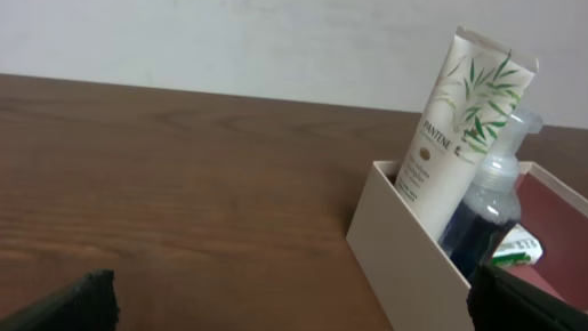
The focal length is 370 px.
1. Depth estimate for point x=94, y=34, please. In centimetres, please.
Point x=94, y=34 sits about 51.3 cm away.
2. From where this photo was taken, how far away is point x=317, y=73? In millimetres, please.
That's 612 mm.
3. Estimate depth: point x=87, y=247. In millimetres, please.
That's 303 mm.
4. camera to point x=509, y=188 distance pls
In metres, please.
About 0.286 m from the camera.
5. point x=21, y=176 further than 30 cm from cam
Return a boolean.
true
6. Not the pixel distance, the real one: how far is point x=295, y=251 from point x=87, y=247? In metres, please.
Around 0.177 m, point to point.
